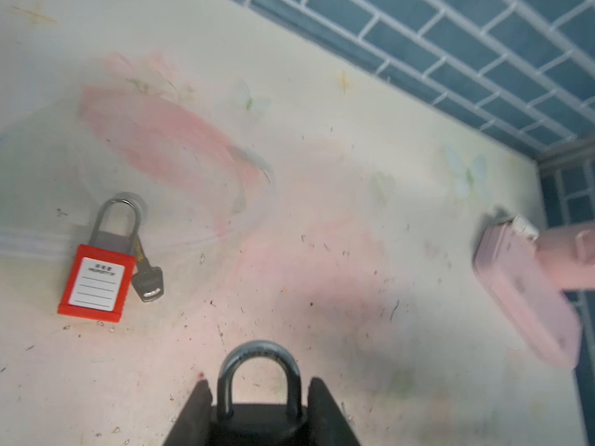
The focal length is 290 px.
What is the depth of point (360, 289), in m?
0.32
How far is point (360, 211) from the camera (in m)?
0.34
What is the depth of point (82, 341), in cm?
20.6
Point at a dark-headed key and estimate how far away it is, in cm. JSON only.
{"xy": [147, 282], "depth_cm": 23.0}
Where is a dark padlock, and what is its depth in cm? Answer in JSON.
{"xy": [252, 429], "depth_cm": 8.1}
